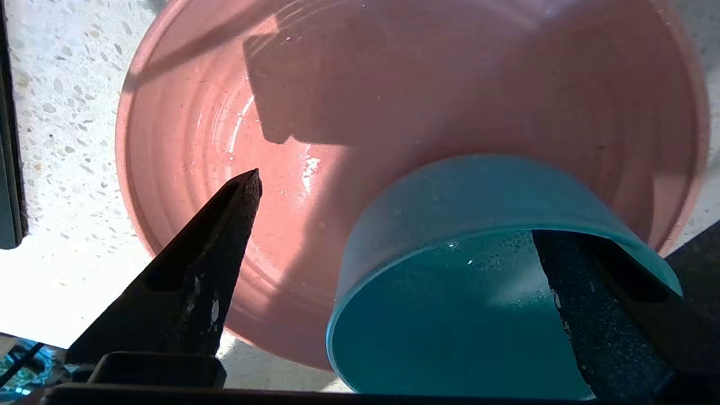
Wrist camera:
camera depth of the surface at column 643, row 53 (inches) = 4.7
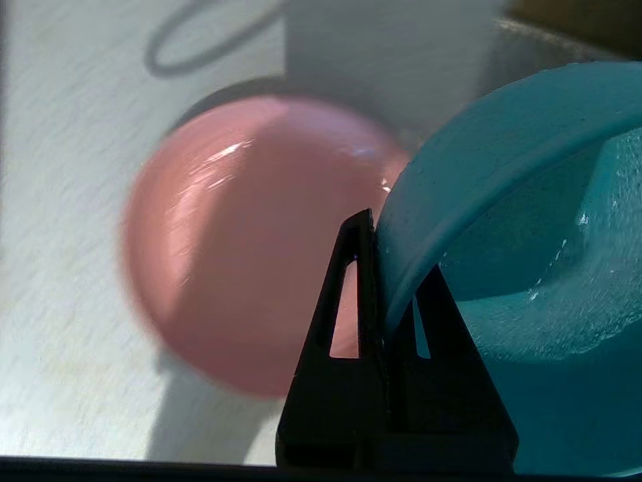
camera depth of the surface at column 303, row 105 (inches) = 10.3
